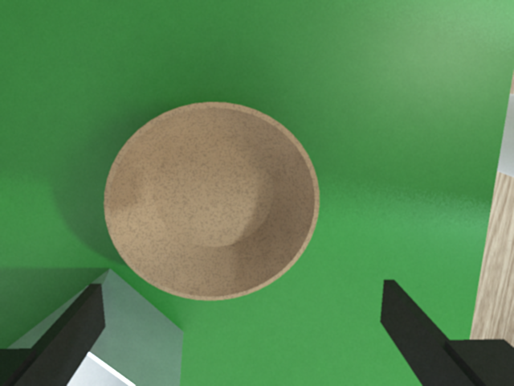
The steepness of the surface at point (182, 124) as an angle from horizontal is 55 degrees.
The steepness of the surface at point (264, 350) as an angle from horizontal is 0 degrees.
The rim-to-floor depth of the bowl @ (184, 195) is 0.02 meters.
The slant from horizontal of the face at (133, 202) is 53 degrees.
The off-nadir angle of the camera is 22 degrees.
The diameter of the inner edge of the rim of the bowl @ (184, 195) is 0.09 meters.
